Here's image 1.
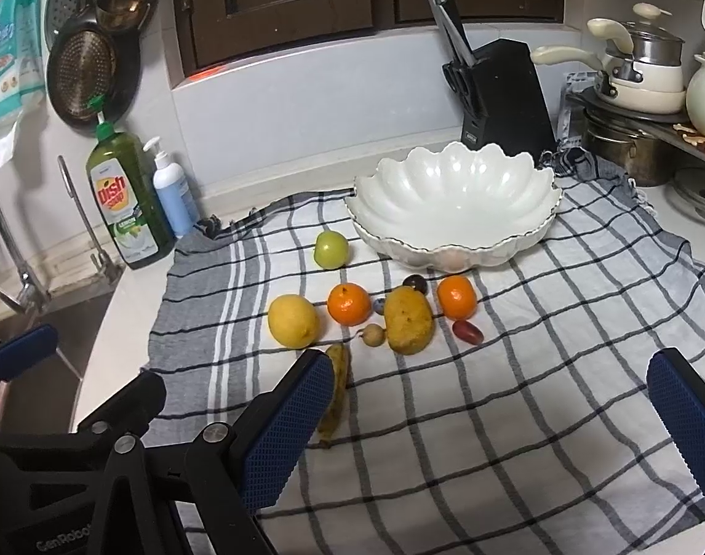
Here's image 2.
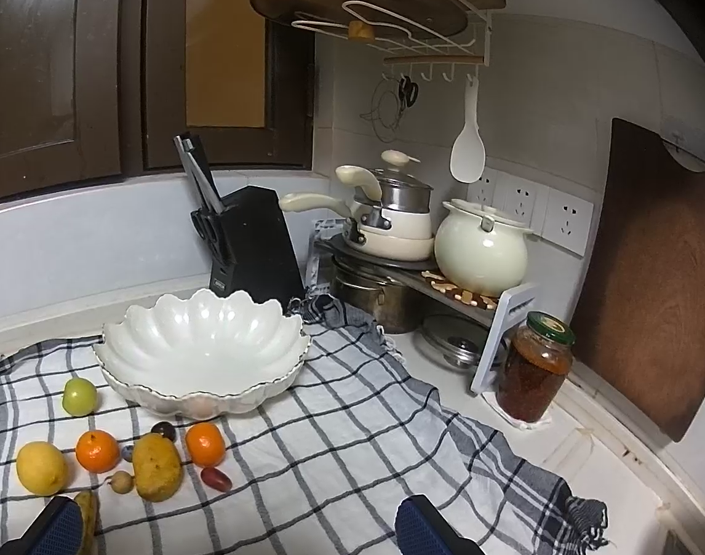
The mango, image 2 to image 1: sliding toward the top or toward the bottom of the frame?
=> toward the top
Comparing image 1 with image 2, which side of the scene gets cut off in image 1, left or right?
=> right
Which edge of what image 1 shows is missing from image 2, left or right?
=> left
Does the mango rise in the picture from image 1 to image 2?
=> no
